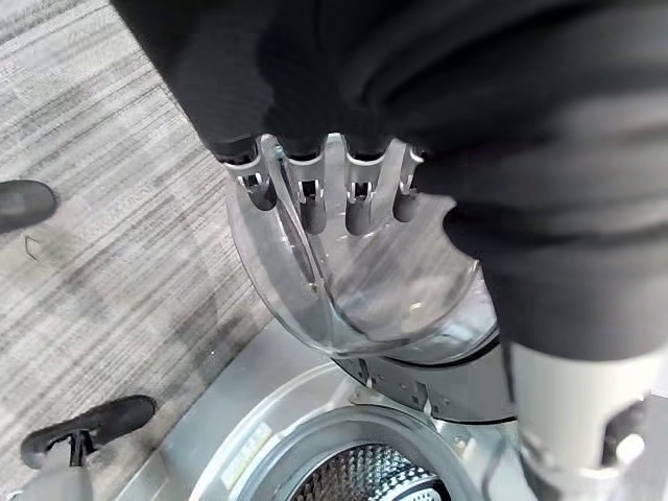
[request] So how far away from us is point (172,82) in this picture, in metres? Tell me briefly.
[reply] Along the camera's viewing axis, point (172,82) is 0.075 m out.
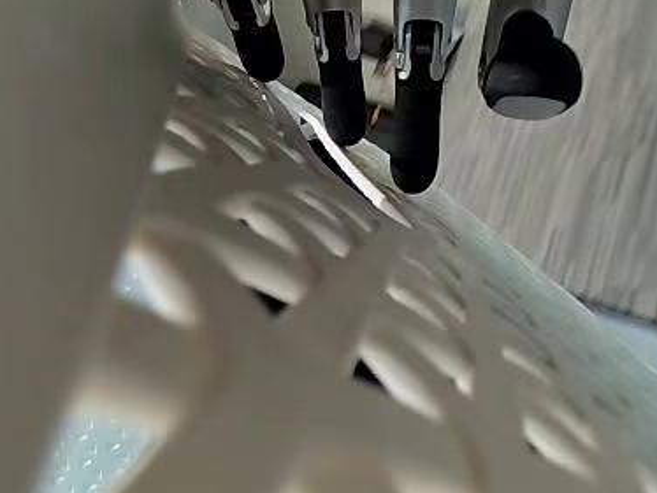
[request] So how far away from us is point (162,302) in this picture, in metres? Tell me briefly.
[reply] Along the camera's viewing axis, point (162,302) is 0.083 m out.
